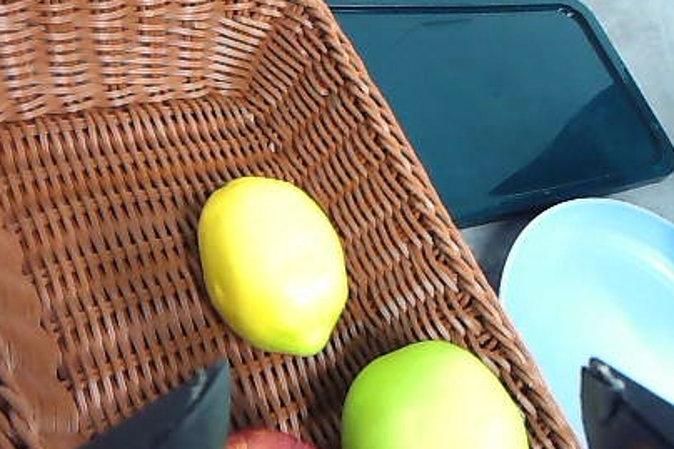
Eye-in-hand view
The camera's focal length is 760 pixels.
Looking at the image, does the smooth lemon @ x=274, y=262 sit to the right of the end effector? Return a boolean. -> False
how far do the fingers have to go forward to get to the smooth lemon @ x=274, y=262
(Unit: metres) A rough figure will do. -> Approximately 0.15 m
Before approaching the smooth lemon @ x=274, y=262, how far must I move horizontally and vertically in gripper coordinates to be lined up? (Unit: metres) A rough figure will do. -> 0.05 m to the left, 0.04 m down
